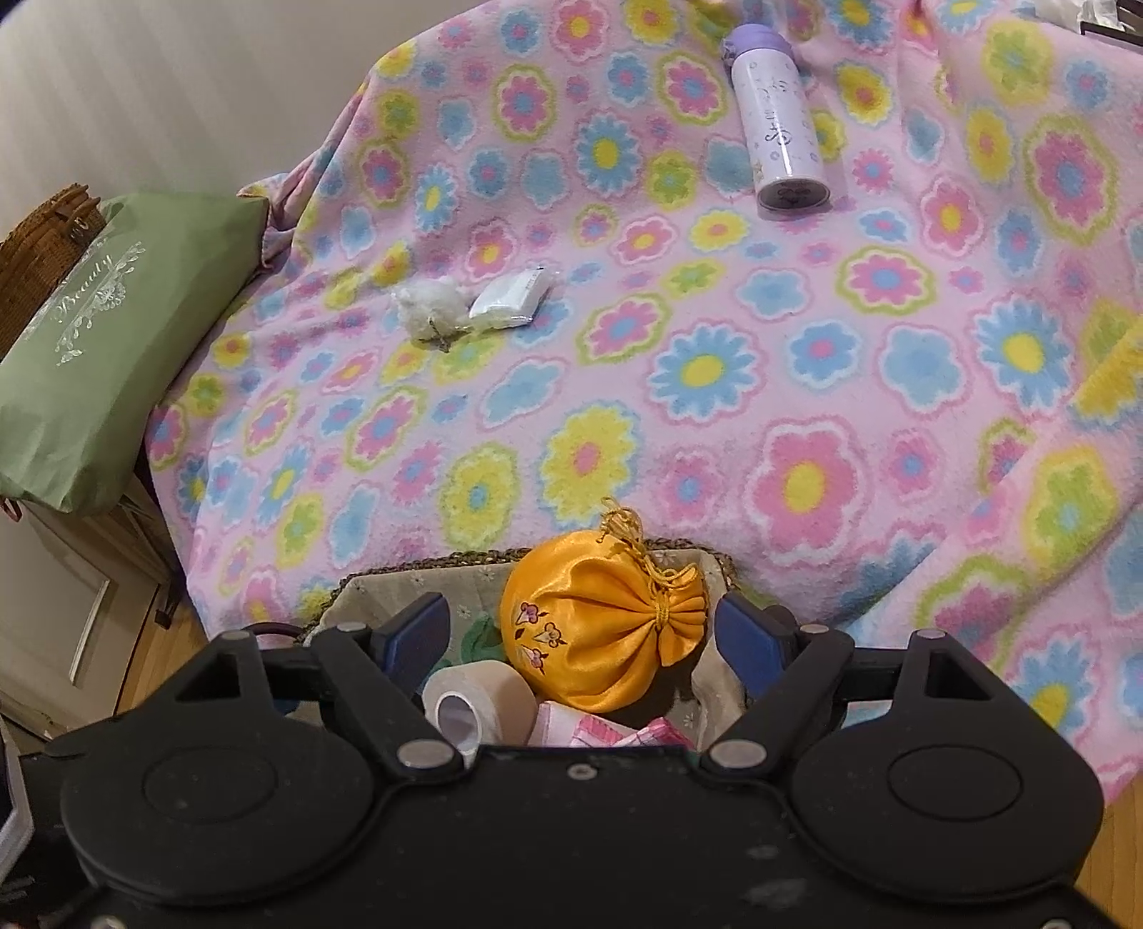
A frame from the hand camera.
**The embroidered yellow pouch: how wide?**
About 7.6 cm

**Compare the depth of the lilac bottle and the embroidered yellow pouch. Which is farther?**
The lilac bottle

